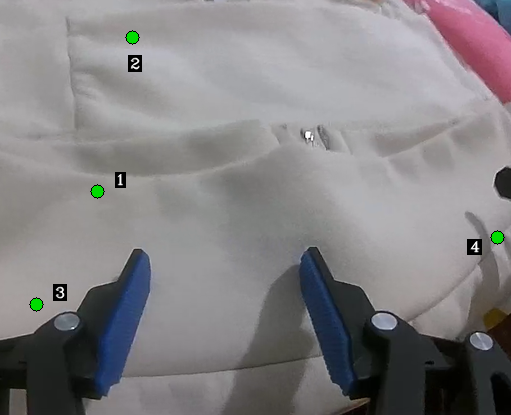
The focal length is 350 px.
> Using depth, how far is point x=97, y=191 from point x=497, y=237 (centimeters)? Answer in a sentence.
They're about 22.4 cm apart.
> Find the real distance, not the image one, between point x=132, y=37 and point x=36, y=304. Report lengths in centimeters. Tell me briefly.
About 17.9 cm apart.
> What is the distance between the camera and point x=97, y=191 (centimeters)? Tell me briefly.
13.5 cm or so.
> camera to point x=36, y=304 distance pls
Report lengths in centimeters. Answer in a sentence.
The depth is 10.6 cm.
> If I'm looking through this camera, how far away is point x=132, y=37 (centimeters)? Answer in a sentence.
The camera is 20.1 cm from point x=132, y=37.
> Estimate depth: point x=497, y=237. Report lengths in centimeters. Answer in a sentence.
The depth is 17.8 cm.
